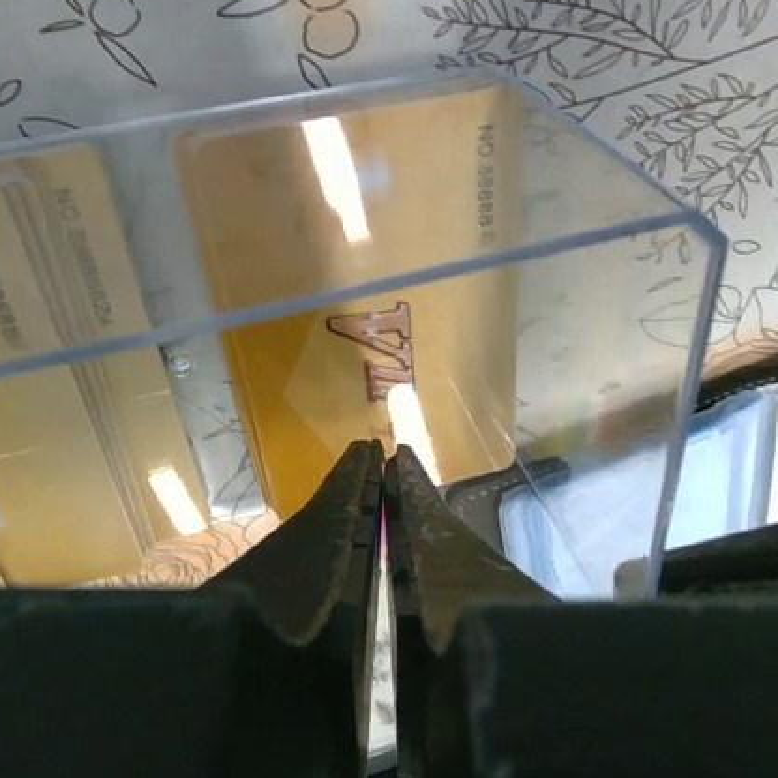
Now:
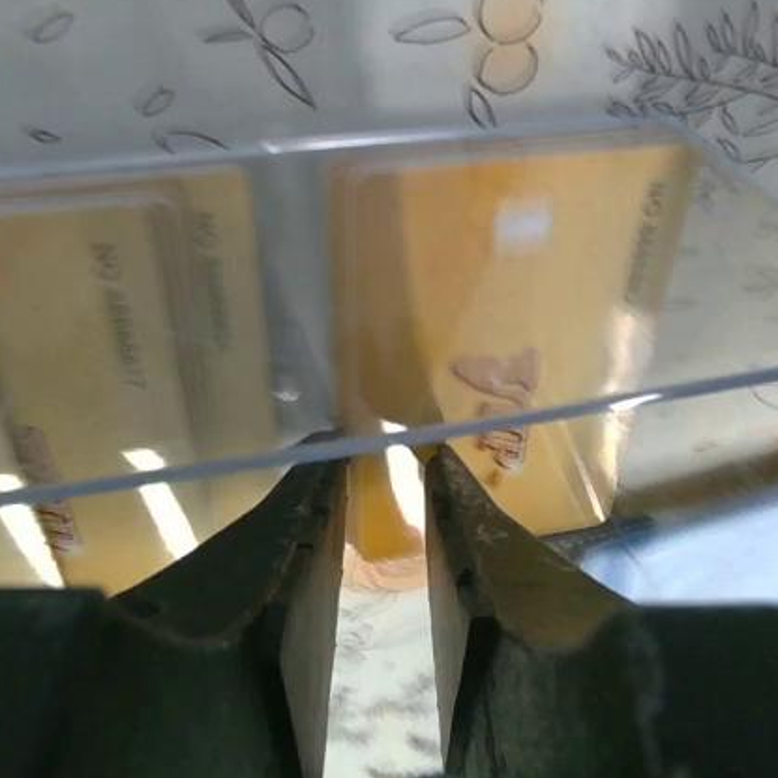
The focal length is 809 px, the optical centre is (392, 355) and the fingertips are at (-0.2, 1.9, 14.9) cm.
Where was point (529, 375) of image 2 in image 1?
[404, 325]
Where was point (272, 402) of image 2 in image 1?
[165, 371]
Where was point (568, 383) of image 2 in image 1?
[443, 330]
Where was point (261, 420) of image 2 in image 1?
[155, 388]
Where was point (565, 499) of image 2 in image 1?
[471, 446]
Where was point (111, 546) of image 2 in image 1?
[27, 516]
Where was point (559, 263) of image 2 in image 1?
[408, 211]
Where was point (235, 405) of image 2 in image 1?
[122, 374]
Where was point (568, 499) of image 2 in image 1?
[475, 446]
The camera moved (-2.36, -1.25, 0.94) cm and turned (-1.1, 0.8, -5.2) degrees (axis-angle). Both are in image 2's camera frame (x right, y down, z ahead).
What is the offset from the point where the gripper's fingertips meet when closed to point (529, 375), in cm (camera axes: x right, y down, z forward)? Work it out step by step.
In image 1: (404, 325)
Lens distortion: small
Corrected for the turn = (404, 325) rotated by (1.1, -0.8, 5.2) degrees = (396, 310)
Shift in x = 396 − 529 = -133 px
Pixels from centre = 396 − 392 = 4 px
Depth = (focal length × move right − pixels from centre × move ahead) / shift = (809 × (-2.36) − 4 × 0.94) / (-133) = (-1909.24 − 3.76) / (-133) = -1913 / (-133) = 14.4 cm
Right of the camera = (x − centre x) × depth / focal length = (529 − 392) × 14.4 / 809 = 2.4 cm
Down from the camera = (y − centre y) × depth / focal length = (375 − 355) × 14.4 / 809 = 0.4 cm
Offset = (right, down, depth) − fingertips = (2.4, 0.4, 14.4) − (-0.2, 1.9, 14.9) = (2.6, -1.5, -0.5) cm
Between the fingers? maybe
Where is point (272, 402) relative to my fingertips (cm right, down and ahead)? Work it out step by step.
In image 1: (165, 371)
Lens distortion: small
Corrected for the turn = (165, 371) rotated by (1.1, -0.8, 5.2) degrees = (153, 334)
Shift in x = 153 − 272 = -119 px
Pixels from centre = 153 − 392 = -239 px
Depth = (focal length × move right − pixels from centre × move ahead) / shift = (809 × (-2.36) − (-239) × 0.94) / (-119) = (-1909.24 − (-224.66)) / (-119) = -1684.58 / (-119) = 14.2 cm
Right of the camera = (x − centre x) × depth / focal length = (272 − 392) × 14.2 / 809 = -2.1 cm
Down from the camera = (y − centre y) × depth / focal length = (402 − 355) × 14.2 / 809 = 0.8 cm
Offset = (right, down, depth) − fingertips = (-2.1, 0.8, 14.2) − (-0.2, 1.9, 14.9) = (-1.9, -1.1, -0.7) cm
Between the fingers? maybe
